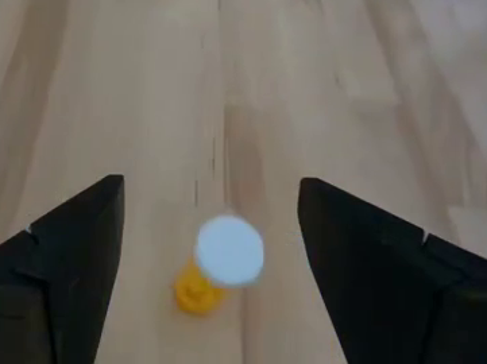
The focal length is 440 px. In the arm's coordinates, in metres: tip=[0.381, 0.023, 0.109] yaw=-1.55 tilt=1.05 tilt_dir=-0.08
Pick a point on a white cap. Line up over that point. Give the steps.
White cap: pixel (228, 248)
Where the gripper would land: (161, 331)
Offset right in the image ≈ 0.018 m
Offset up in the image ≈ 0.015 m
Image right, in the arm's axes = (cos(yaw), sin(yaw)) = (cos(-1.55), sin(-1.55)) = (0.021, -1.000)
Image up, in the arm's axes = (-sin(yaw), cos(yaw)) = (1.000, 0.021)
Move = offset right · image right + offset up · image up = 0.018 · (0.021, -1.000) + 0.015 · (1.000, 0.021) = (0.015, -0.018) m
Target = tip + move = (0.381, 0.023) + (0.015, -0.018) = (0.396, 0.005) m
Distance to move = √(0.015² + (-0.018)²) = 0.023 m
Lined up before moving (within 0.02 m)? 0.023 ≥ 0.02, so no
